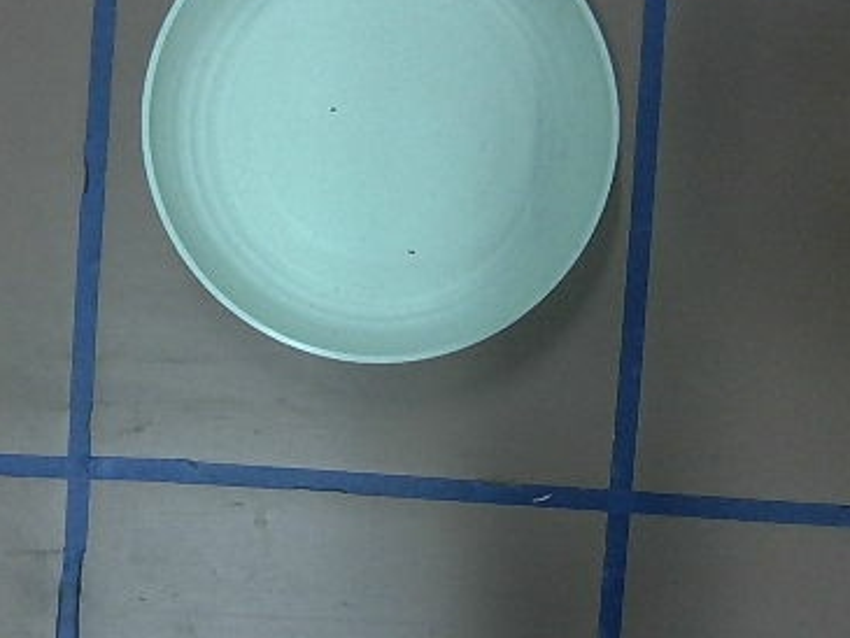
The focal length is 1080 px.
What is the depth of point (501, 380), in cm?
47.8
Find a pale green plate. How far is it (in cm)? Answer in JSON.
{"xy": [380, 101], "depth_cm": 47.2}
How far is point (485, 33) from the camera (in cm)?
47.0
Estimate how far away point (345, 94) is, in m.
0.471
